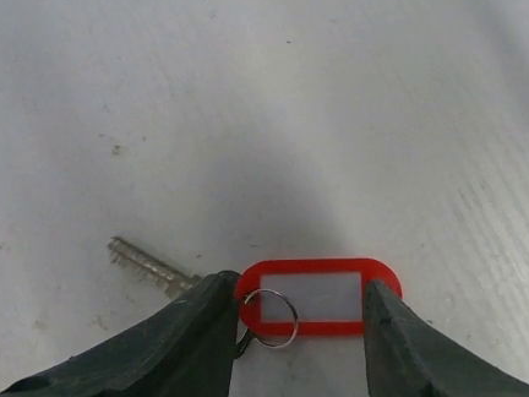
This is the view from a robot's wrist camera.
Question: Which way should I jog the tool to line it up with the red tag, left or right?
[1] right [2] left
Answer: [2]

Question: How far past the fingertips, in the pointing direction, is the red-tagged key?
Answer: 0.5 cm

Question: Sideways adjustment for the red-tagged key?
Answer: 0.8 cm to the right

